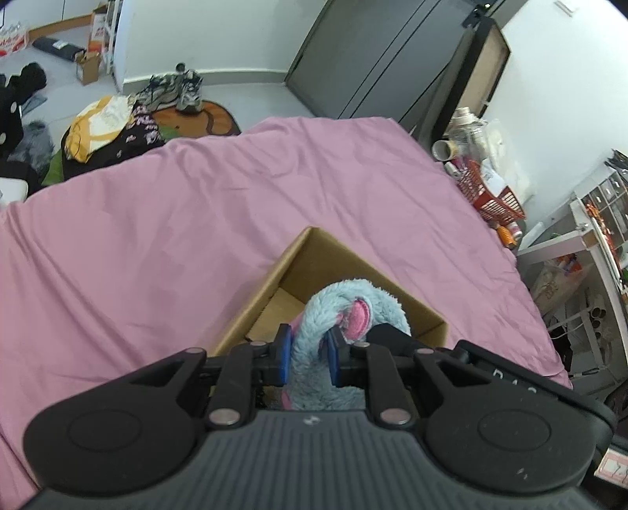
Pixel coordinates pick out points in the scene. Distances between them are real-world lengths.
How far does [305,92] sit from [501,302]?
4.528 ft

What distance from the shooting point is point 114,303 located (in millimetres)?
208

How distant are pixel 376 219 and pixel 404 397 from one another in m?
0.359

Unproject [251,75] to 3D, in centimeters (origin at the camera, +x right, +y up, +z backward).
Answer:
(-29.9, 93.5, -122.9)

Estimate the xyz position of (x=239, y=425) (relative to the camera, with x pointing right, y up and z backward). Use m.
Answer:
(-0.016, -0.037, -0.057)

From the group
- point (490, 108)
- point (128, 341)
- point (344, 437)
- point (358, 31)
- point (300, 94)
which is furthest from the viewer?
point (300, 94)

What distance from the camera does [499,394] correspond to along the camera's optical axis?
2.31 inches

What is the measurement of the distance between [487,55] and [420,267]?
749mm

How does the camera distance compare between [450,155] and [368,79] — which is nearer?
[450,155]

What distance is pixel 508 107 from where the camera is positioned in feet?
2.459

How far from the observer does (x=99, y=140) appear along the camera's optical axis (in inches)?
23.48

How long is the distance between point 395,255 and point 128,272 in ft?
1.055

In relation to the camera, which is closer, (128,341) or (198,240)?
(128,341)

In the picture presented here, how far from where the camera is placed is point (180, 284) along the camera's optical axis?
0.247m

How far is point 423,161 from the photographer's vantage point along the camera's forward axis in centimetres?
56.4

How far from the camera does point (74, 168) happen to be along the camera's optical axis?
0.575 meters

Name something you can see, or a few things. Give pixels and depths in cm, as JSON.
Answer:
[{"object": "pink bedsheet", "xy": [196, 219], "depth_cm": 28.1}, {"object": "blue-grey plush toy", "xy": [345, 314], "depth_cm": 14.9}, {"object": "red basket", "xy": [490, 199], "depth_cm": 55.9}]

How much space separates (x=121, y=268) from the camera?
8.85 inches
